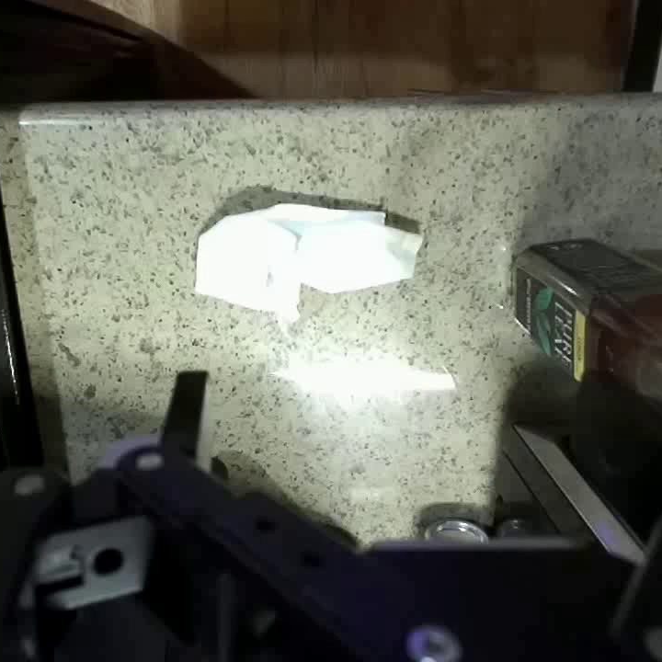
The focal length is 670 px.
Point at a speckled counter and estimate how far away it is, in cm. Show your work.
Pixel: (120, 323)
Endpoints: (424, 99), (430, 502)
Size in the image = √((430 − 424)² + (502 − 99)²) = 403 px
Physical size ≈ 30.8 cm
Depth = focal length × physical size ÷ size in the image = 670 × 30.8 ÷ 403 = 51.2 cm
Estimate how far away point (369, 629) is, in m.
0.071
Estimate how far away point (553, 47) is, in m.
1.229
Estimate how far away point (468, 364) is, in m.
0.503
